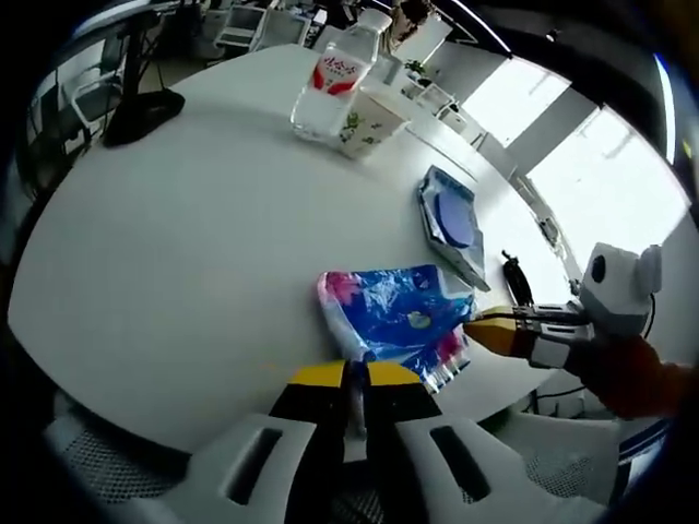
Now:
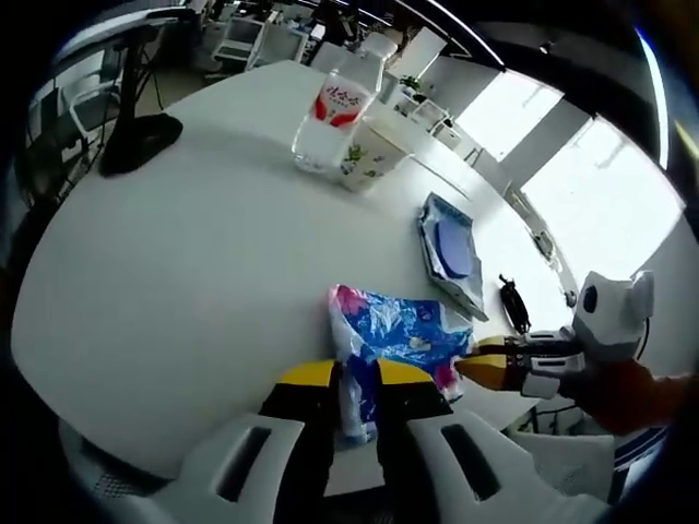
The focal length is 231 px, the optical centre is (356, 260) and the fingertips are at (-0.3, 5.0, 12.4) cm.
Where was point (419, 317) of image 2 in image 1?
[417, 286]
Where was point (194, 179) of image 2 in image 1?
[195, 146]
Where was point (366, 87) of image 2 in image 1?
[363, 59]
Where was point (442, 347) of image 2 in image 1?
[443, 319]
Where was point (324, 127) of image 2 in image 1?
[322, 96]
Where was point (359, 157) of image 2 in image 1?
[357, 124]
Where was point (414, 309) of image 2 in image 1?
[411, 279]
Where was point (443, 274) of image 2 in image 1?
[443, 240]
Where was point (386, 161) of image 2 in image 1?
[383, 127]
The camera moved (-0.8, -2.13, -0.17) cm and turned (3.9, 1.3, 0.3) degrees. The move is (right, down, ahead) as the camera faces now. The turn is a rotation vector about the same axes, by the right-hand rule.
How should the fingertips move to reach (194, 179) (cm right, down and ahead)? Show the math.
Match in image 1: (195, 146)
Lens distortion: too large to triangulate
Depth ≈ 15.8 cm
Right of the camera ≈ -14.2 cm
Down from the camera ≈ -7.1 cm
From the fingertips = (right, down, depth) − fingertips = (-14.2, -7.1, 15.8) − (-0.3, 5.0, 12.4) = (-13.9, -12.1, 3.4) cm
Would closing now pinch that exact spot? no
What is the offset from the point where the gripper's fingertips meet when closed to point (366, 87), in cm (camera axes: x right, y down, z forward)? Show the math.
Match in image 1: (363, 59)
Lens distortion: too large to triangulate
Depth ≈ 17.8 cm
Right of the camera ≈ 1.0 cm
Down from the camera ≈ -16.7 cm
From the fingertips = (right, down, depth) − fingertips = (1.0, -16.7, 17.8) − (-0.3, 5.0, 12.4) = (1.3, -21.7, 5.4) cm
Would closing now pinch that exact spot? no
